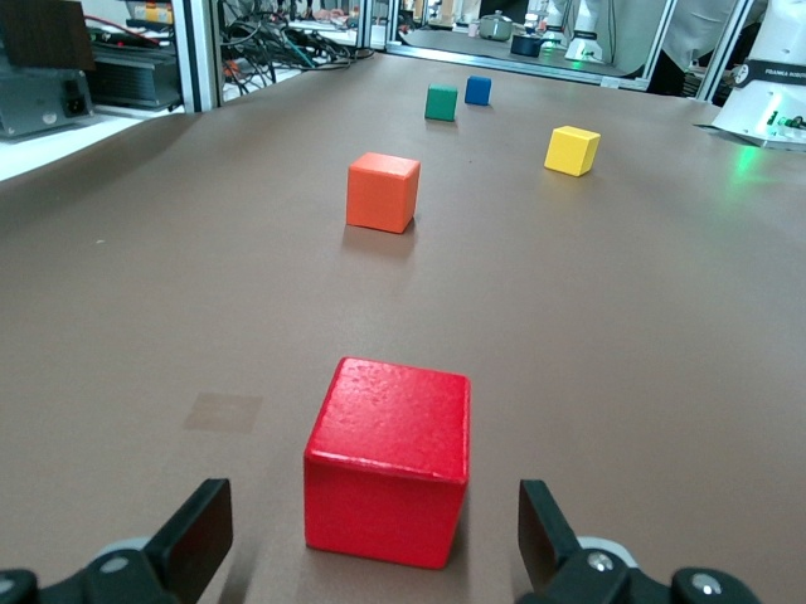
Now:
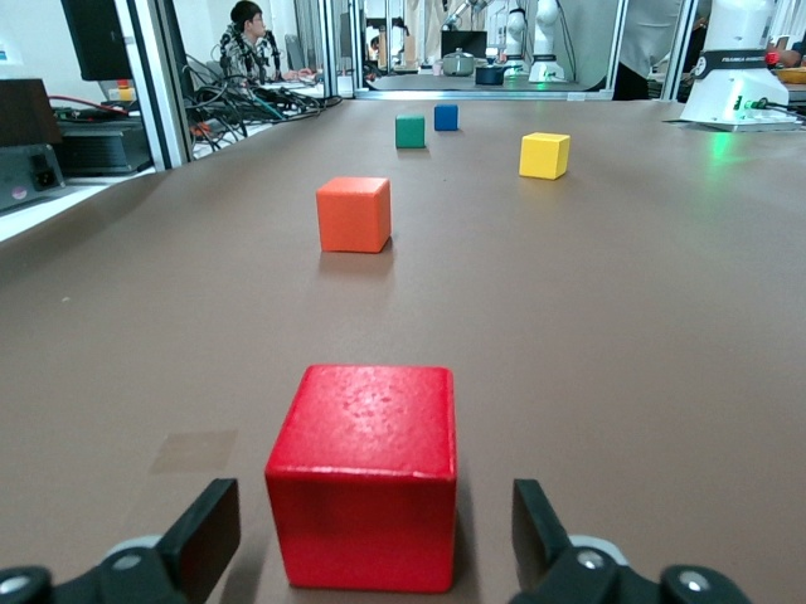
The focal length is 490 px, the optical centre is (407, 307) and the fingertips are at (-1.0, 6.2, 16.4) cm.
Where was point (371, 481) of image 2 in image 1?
[395, 474]
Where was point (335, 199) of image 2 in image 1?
[366, 177]
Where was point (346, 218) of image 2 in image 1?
[375, 196]
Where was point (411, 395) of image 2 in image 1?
[432, 399]
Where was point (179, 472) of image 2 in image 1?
[209, 431]
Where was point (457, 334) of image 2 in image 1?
[469, 329]
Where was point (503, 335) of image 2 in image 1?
[512, 336]
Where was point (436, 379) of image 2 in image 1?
[455, 386]
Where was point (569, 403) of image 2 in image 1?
[567, 411]
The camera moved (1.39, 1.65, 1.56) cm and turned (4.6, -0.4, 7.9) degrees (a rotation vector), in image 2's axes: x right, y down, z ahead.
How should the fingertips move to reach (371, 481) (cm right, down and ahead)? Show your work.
Same point in image 1: (395, 474)
Lens distortion: small
With the camera's turn undone = (395, 474) rotated by (-4.6, 0.4, -7.9) degrees = (425, 519)
Parallax in x = 425 − 371 = 54 px
Pixels from centre = 425 − 407 = 18 px
Depth = (focal length × move right − pixels from centre × move ahead) ÷ parallax = (490 × 1.39 − 18 × 1.56) ÷ 54 = (681.1 − 28.08) ÷ 54 = 653.02 ÷ 54 = 12.1 cm
Right of the camera = (x − centre x) × depth ÷ focal length = (371 − 407) × 12.1 ÷ 490 = -0.9 cm
Down from the camera = (y − centre y) × depth ÷ focal length = (481 − 307) × 12.1 ÷ 490 = 4.3 cm
Offset = (right, down, depth) − fingertips = (-0.9, 4.3, 12.1) − (-1.0, 6.2, 16.4) = (0.1, -1.9, -4.3) cm
Between the fingers? no
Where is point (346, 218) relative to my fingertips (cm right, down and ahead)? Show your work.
Same point in image 1: (375, 196)
Lens distortion: small
With the camera's turn undone = (375, 196) rotated by (-4.6, 0.4, -7.9) degrees = (367, 242)
Parallax in y = 242 − 218 = 24 px
Pixels from centre = 242 − 307 = -65 px
Depth = (focal length × move down − pixels from centre × move ahead) ÷ parallax = (490 × 1.65 − (-65) × 1.56) ÷ 24 = (808.5 − (-101.4)) ÷ 24 = 909.9 ÷ 24 = 37.9 cm
Right of the camera = (x − centre x) × depth ÷ focal length = (346 − 407) × 37.9 ÷ 490 = -4.7 cm
Down from the camera = (y − centre y) × depth ÷ focal length = (218 − 307) × 37.9 ÷ 490 = -6.9 cm
Offset = (right, down, depth) − fingertips = (-4.7, -6.9, 37.9) − (-1.0, 6.2, 16.4) = (-3.7, -13.1, 21.5) cm
Between the fingers? no
